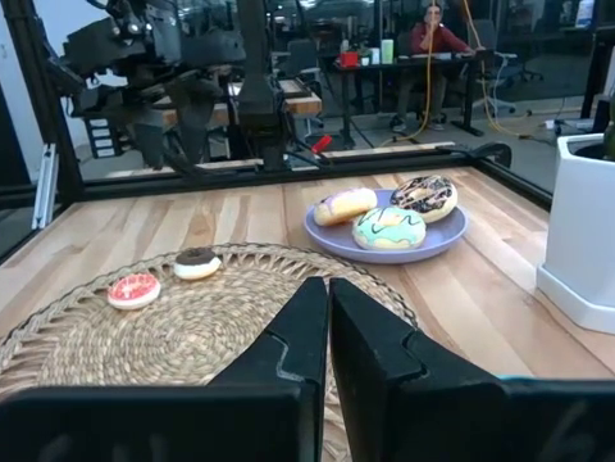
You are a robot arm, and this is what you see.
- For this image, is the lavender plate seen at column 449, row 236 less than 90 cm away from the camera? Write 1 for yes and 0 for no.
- 1
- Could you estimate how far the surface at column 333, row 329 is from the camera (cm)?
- Roughly 9.4 cm from the viewpoint.
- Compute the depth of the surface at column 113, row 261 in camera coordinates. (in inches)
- Looks like 20.1 in.
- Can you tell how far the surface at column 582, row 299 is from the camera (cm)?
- Estimated at 34.7 cm.
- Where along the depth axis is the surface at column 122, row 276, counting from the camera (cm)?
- The camera is 46.1 cm from the surface at column 122, row 276.
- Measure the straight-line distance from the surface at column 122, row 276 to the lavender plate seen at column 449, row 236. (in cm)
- About 37.4 cm apart.
